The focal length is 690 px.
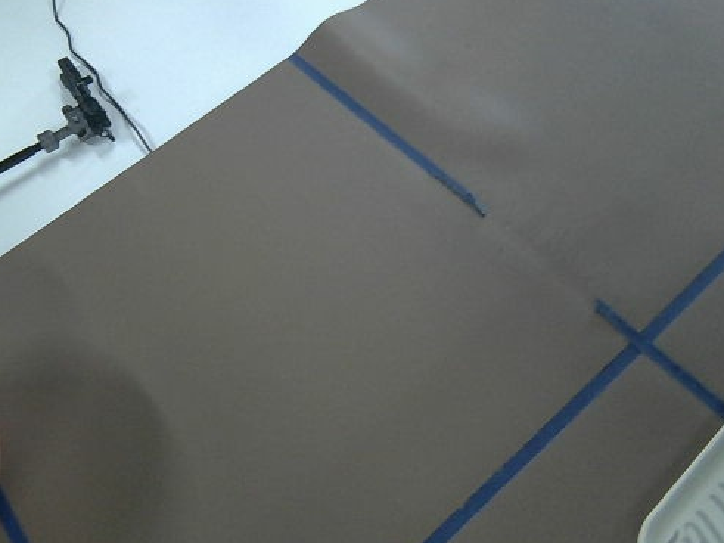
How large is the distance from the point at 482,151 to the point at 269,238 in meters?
0.192

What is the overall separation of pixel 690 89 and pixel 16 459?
605 mm

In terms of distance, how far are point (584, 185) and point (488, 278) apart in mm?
114

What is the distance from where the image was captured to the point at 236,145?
1.965ft

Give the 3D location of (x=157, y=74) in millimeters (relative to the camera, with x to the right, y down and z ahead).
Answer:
(-222, -213, 729)

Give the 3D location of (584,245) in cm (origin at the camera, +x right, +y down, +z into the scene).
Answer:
(16.7, -2.0, 52.4)

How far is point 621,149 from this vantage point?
0.563 metres

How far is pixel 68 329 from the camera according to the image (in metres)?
0.526

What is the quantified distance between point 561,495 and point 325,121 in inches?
13.94

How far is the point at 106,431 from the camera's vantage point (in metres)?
0.485

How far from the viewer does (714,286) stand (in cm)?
50.0

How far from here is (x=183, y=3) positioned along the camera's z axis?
783 millimetres

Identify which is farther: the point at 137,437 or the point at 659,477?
the point at 137,437

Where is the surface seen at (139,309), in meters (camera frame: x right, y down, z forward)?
(-0.174, 0.029, 0.530)

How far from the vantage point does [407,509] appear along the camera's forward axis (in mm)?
446

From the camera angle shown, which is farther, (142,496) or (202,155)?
(202,155)

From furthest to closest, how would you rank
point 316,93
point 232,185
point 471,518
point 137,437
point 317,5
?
point 317,5 > point 316,93 > point 232,185 > point 137,437 > point 471,518

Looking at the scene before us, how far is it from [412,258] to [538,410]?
0.145 metres

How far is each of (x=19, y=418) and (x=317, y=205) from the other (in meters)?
0.277

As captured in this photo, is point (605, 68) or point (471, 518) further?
point (605, 68)

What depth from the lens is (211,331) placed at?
1.691ft

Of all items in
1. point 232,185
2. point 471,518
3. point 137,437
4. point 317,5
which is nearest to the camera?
point 471,518

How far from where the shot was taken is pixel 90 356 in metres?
0.514
